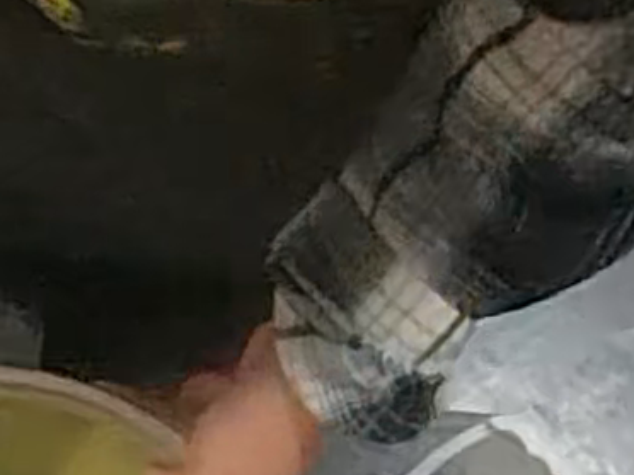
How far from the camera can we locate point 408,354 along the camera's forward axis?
1.569 ft

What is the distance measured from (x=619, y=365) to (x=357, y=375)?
91.1 centimetres

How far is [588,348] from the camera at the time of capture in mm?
1327

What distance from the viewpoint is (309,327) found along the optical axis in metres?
0.478

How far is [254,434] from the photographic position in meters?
0.500

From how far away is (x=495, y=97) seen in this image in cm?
43.9

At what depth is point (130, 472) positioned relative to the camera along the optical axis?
1.970 feet

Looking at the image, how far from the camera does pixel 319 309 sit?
47.9 centimetres

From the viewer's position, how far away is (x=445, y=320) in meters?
0.477

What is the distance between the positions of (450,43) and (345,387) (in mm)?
136

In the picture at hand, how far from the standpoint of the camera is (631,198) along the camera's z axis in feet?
1.476

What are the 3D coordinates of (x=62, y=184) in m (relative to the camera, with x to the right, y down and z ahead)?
(-0.156, -0.032, 0.738)

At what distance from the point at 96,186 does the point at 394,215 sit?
32.2 centimetres

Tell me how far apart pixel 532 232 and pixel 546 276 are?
19 millimetres

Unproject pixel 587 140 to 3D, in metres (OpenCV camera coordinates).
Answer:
(0.090, -0.033, 0.424)

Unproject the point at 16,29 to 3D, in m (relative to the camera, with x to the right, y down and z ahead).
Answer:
(-0.176, -0.122, 0.708)
